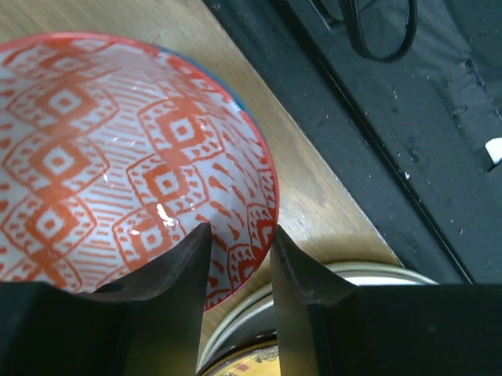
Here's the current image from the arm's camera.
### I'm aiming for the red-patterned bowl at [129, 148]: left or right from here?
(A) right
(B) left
B

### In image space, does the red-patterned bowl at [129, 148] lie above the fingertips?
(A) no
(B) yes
B

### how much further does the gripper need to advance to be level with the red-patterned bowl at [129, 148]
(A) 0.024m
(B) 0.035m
A

